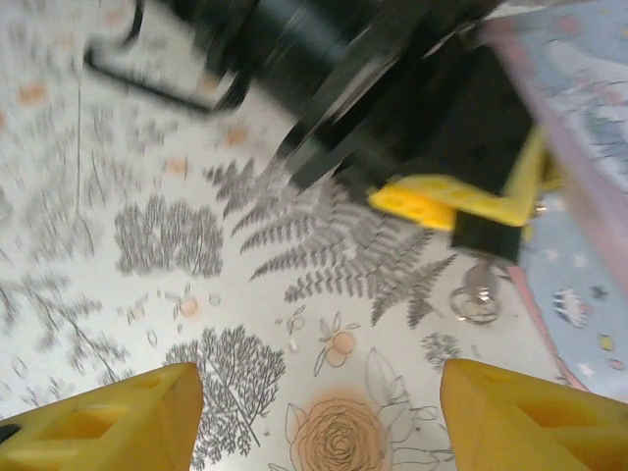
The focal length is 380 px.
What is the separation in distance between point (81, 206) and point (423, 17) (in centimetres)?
21.9

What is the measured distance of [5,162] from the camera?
0.252 meters

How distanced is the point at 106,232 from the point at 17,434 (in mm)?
178

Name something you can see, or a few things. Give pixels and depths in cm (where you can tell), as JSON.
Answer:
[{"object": "padlock", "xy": [483, 236], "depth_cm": 15.6}, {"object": "silvery ring", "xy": [476, 303]}]

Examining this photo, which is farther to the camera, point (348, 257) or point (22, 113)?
point (22, 113)

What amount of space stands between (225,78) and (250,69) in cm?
1.2

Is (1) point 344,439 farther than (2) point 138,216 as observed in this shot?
No

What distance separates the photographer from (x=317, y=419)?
0.168 m

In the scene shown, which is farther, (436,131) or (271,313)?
(271,313)

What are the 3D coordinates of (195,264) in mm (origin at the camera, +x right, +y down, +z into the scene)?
(-66, 16, 209)

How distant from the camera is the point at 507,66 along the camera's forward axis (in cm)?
13.9

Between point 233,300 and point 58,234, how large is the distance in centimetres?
11.6

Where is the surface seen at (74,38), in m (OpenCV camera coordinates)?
(-0.207, -0.167, 0.322)

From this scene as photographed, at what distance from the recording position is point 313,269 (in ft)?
0.675

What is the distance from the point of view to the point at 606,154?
0.148m

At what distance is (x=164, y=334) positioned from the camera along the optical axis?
19.0 centimetres

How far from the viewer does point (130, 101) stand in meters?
0.279

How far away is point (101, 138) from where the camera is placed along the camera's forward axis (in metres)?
0.260
